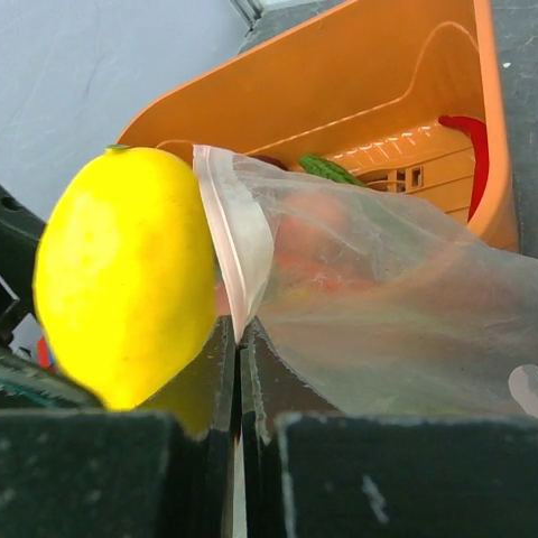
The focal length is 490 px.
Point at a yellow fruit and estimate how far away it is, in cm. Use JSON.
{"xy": [122, 285], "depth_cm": 14.9}
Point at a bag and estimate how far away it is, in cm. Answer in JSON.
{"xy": [331, 238], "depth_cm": 17.4}
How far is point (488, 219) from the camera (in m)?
0.232
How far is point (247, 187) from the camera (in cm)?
15.6
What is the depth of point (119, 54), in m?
0.764
